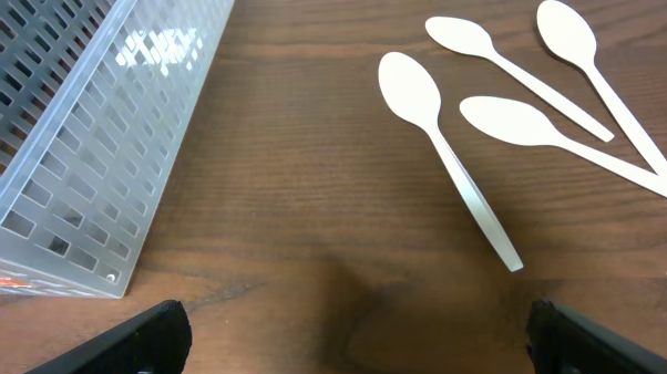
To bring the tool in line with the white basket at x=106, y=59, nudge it left.
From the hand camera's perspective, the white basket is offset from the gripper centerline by 60 mm up.
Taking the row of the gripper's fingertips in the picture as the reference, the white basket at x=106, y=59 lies above it.
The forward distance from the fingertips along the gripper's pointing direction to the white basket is 116 mm.
